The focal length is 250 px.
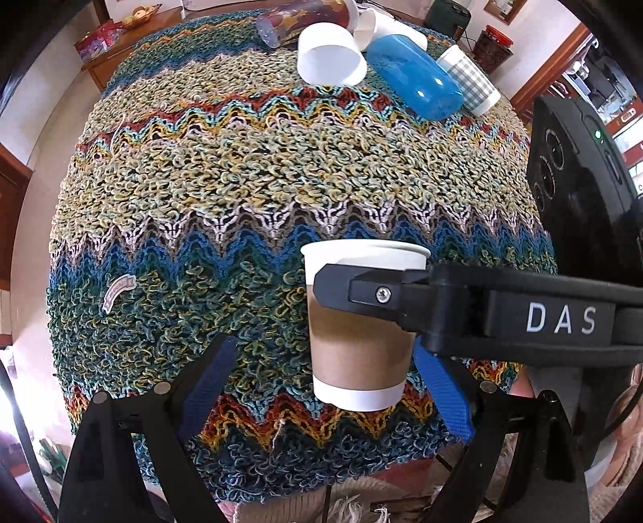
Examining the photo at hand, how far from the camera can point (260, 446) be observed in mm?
139

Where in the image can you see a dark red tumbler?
(305, 17)

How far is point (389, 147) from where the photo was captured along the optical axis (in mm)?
201

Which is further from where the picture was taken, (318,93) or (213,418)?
(318,93)

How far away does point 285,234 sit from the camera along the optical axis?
0.567ft

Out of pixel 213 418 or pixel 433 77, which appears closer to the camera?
pixel 213 418

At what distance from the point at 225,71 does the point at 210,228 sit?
20.3 centimetres

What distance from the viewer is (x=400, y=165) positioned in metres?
0.197

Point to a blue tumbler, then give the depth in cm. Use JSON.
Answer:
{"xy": [414, 76], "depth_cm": 17.7}

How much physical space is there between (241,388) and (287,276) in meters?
0.083

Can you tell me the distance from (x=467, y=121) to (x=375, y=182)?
0.185 metres

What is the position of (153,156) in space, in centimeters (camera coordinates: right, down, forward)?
(-15.2, -10.1, 16.8)

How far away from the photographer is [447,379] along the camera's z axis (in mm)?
79

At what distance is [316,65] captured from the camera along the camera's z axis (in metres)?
0.175

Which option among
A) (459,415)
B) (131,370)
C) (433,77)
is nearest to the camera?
(459,415)

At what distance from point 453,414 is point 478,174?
239mm

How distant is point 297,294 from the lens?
164 mm

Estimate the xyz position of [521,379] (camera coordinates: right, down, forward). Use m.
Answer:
(0.204, 0.113, 0.172)

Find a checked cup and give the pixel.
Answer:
(470,79)

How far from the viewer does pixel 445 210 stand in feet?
0.645

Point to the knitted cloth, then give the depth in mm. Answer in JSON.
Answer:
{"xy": [240, 181], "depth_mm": 175}
